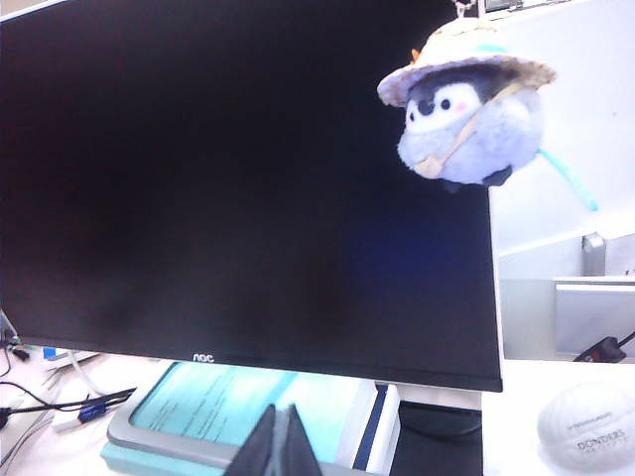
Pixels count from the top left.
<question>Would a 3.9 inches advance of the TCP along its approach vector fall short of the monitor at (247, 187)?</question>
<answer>yes</answer>
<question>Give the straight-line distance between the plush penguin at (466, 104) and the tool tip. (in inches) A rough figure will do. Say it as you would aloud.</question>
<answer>five inches</answer>
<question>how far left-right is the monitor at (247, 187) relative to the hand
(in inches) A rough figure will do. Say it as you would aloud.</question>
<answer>two inches to the left</answer>
